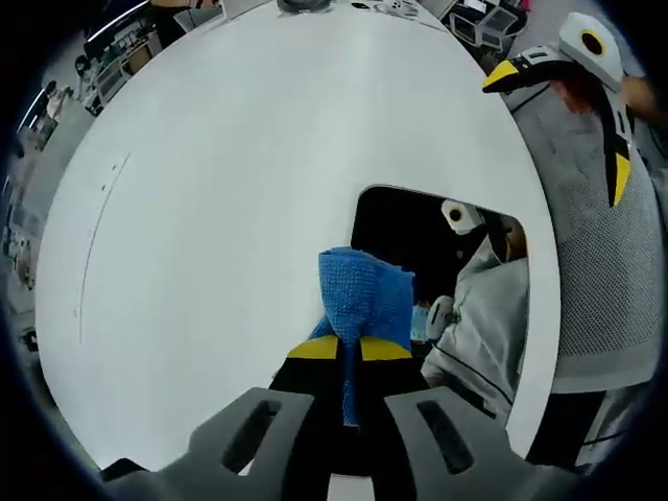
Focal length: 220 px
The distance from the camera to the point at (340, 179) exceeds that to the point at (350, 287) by 61 millimeters.
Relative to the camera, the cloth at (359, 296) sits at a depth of 113 millimeters.
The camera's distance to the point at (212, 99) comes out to 220 millimeters.
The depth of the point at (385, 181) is 174 millimeters.
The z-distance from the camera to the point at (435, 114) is 208 millimeters.
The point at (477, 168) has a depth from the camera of 185 millimeters.
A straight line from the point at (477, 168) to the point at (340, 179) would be 141 millimeters long.
